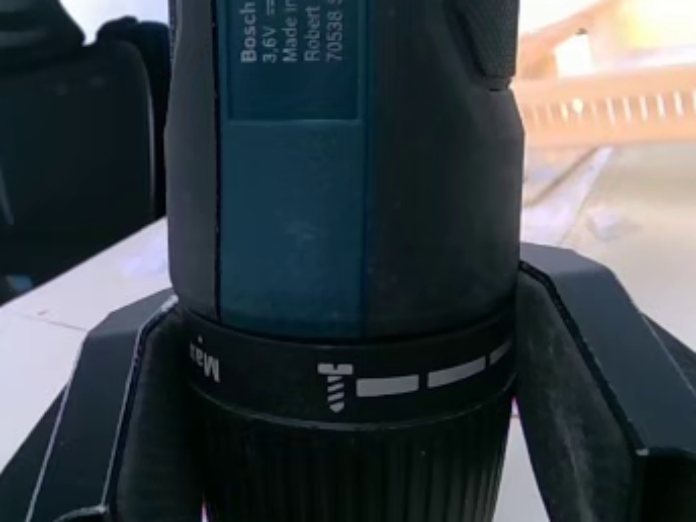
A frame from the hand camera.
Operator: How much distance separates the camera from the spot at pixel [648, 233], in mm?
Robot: 472 millimeters
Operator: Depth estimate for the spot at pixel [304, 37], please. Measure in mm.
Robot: 69 millimeters
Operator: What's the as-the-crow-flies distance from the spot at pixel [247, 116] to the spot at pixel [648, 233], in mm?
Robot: 439 millimeters
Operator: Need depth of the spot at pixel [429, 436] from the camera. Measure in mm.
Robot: 80 millimeters
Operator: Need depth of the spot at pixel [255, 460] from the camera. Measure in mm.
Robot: 81 millimeters
